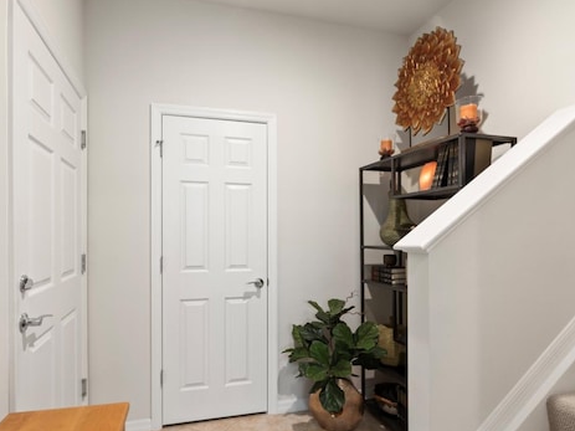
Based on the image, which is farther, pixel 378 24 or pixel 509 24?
pixel 378 24

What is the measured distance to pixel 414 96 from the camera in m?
2.60

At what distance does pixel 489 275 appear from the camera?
1.52m

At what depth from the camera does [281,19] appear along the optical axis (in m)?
2.77

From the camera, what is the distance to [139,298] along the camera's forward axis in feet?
7.76

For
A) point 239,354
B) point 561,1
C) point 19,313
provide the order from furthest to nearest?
point 239,354 → point 561,1 → point 19,313

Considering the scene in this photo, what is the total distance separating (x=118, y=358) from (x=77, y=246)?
0.78 m

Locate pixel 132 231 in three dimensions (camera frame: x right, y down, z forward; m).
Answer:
(-1.01, 0.10, 2.36)

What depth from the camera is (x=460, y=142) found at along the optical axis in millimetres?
2026

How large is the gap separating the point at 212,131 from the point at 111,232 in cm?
95

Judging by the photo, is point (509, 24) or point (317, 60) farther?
point (317, 60)

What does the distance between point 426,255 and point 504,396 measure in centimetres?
67

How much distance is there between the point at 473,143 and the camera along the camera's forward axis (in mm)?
2057

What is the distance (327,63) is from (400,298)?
181 centimetres

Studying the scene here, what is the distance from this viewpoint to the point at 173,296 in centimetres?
244

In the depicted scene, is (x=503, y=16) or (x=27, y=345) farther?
(x=503, y=16)

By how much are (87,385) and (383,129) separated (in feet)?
8.98

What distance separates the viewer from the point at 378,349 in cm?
244

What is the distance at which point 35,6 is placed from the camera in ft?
4.59

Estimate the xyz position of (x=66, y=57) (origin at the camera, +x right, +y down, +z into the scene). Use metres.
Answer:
(-1.13, -0.80, 1.85)

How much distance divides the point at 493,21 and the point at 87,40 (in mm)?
2509

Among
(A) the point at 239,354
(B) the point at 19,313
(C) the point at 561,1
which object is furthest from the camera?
(A) the point at 239,354

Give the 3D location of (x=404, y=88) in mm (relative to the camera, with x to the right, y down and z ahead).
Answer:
(797, -877, 2701)
